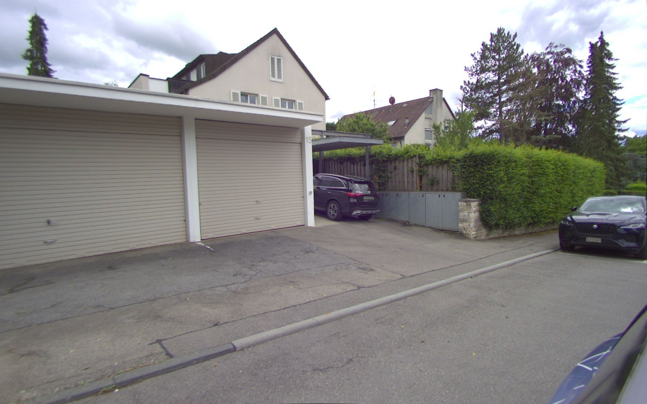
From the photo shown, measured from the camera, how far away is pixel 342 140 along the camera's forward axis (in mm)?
12273

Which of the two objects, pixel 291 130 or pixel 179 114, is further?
pixel 291 130

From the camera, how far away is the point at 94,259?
6697 millimetres

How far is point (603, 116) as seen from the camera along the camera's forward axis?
105 feet

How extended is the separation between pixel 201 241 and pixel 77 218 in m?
2.60

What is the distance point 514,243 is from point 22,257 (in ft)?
39.7

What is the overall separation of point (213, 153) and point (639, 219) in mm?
11060

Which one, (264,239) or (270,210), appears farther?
(270,210)

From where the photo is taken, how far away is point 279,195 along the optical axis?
10.2 metres

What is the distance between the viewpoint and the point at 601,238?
899cm

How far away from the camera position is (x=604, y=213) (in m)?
9.06

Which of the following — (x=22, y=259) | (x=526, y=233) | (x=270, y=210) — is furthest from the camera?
(x=526, y=233)

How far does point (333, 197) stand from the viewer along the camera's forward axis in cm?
1258

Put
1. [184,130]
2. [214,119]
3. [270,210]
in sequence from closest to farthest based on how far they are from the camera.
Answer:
[184,130]
[214,119]
[270,210]

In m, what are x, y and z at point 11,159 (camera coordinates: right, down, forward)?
(-5.83, -0.71, 6.34)

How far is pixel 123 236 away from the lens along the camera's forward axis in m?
7.56

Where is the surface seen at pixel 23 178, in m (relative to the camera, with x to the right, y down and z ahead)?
(-5.70, -0.36, 6.44)

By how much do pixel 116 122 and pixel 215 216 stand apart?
10.1 feet

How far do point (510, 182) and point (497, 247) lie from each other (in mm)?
2968

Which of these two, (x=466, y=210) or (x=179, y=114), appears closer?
(x=179, y=114)

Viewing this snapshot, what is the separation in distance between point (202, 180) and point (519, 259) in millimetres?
8011

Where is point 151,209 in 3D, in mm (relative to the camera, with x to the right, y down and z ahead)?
(-3973, 259, 7936)

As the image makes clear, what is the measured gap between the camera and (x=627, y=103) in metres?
33.0
